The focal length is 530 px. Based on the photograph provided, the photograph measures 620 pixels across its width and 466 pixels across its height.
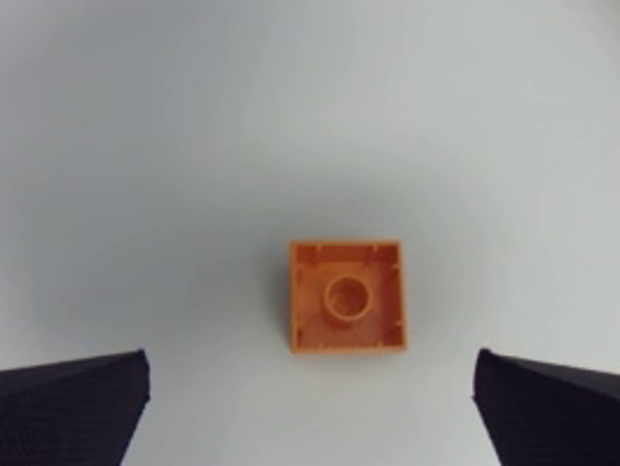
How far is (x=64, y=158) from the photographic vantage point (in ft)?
0.600

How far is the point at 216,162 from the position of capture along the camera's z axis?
18.3cm

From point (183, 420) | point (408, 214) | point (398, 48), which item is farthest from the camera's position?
point (398, 48)

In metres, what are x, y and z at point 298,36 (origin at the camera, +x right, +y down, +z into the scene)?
(-0.005, -0.078, 0.201)

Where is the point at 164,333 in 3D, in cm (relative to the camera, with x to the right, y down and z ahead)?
(-4.6, 3.2, 16.4)

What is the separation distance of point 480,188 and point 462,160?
0.040 feet

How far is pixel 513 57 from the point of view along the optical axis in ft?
0.659

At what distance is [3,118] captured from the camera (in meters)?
0.189

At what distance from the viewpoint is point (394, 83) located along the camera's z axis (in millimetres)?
195

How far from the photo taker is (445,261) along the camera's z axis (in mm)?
173

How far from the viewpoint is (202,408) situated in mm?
157

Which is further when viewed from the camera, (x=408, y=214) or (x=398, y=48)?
(x=398, y=48)

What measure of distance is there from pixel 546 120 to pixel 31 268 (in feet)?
0.657

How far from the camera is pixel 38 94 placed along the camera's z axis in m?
0.192

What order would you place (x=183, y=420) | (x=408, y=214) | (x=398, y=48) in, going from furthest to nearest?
1. (x=398, y=48)
2. (x=408, y=214)
3. (x=183, y=420)

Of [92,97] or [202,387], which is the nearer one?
[202,387]

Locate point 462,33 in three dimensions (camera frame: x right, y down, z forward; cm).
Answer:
(6.3, -8.2, 20.4)

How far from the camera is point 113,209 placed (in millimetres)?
177

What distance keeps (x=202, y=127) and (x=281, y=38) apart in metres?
0.049

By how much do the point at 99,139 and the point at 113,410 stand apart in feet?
0.410

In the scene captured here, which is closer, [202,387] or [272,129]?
[202,387]

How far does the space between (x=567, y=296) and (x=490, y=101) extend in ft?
0.260

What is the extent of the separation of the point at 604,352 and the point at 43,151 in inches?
8.60
